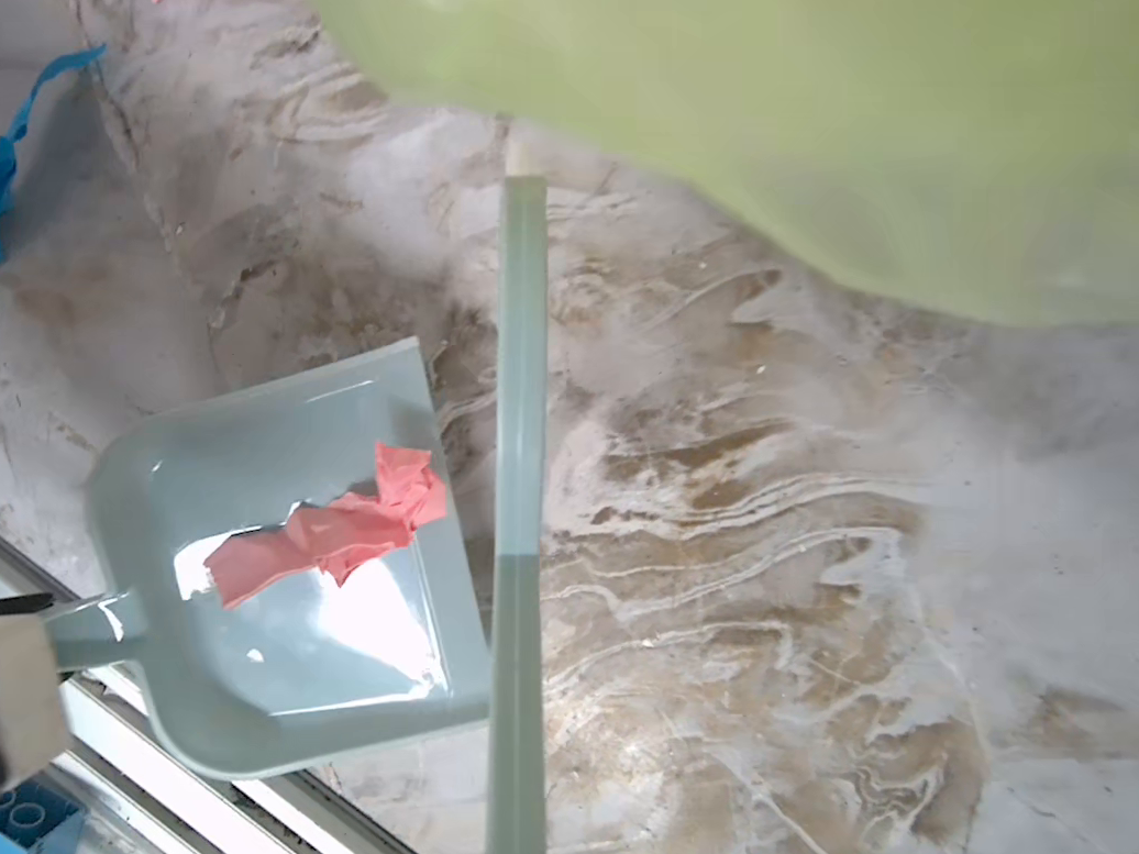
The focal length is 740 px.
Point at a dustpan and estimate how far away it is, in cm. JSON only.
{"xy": [292, 679], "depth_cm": 26.7}
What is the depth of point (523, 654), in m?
0.11
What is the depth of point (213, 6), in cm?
28.5
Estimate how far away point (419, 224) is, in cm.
28.0
